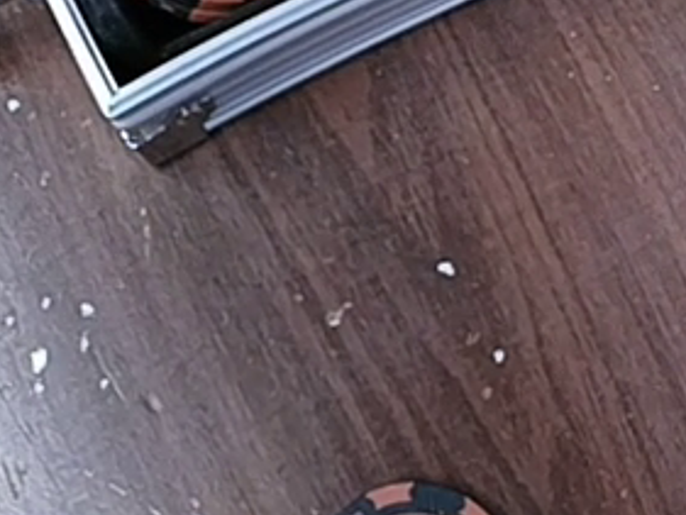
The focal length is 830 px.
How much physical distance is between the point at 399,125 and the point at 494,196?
0.026m

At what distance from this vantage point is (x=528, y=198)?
0.178m

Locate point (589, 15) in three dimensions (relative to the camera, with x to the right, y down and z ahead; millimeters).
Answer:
(58, -59, 188)

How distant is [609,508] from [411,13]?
0.378ft

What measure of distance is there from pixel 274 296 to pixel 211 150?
3.6 cm

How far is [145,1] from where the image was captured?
0.158 meters

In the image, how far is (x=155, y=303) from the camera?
0.175 metres

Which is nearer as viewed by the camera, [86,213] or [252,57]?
[252,57]

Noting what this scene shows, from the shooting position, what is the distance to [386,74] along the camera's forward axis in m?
0.186

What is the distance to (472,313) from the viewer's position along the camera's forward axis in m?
0.173

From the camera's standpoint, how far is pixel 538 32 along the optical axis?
7.37 inches

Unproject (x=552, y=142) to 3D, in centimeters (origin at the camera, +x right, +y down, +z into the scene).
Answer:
(4.7, -2.6, 18.1)

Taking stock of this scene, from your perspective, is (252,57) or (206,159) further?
(206,159)

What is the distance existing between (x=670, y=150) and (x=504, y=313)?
0.056 meters

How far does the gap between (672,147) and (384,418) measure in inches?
3.55

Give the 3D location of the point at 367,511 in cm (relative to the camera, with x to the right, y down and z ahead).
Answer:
(0.4, 5.0, 15.9)

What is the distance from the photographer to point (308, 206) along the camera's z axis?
0.179 m

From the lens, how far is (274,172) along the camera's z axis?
181 millimetres

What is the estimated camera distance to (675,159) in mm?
179
